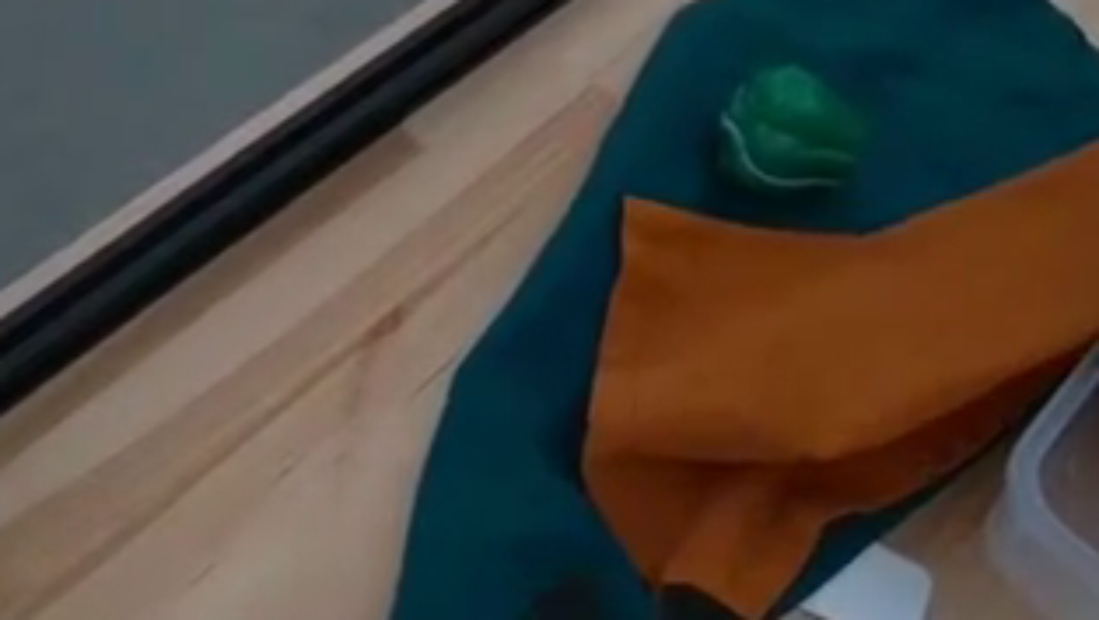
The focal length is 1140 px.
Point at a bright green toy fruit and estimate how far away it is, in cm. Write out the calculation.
Position in the image: (789, 124)
Edge pixels: (722, 129), (866, 129)
Size in pixels = 866 - 722 = 144 px
True size: about 5.7 cm
Depth = focal length * true size / size in pixels = 1140 * 5.7 / 144 = 45.1 cm
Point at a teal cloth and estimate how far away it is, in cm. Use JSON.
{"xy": [901, 1], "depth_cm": 50.9}
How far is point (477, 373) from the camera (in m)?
0.395
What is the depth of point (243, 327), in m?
0.424
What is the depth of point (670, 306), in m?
0.431
